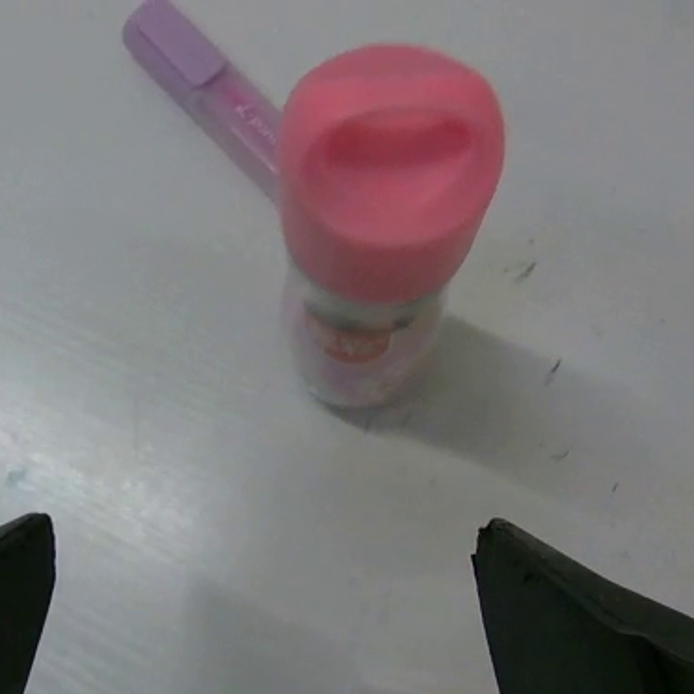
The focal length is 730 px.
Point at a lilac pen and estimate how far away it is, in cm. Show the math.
Position in the image: (164, 41)
Edges: (194, 116), (239, 72)
Size in pixels = √((239 - 194)² + (116 - 72)²) = 63 px
True size ≈ 2.2 cm
Distance from the camera = focal length · true size / size in pixels = 730 · 2.2 / 63 = 25.5 cm
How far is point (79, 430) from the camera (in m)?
0.248
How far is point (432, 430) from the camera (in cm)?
24.3
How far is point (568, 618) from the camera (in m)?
0.099
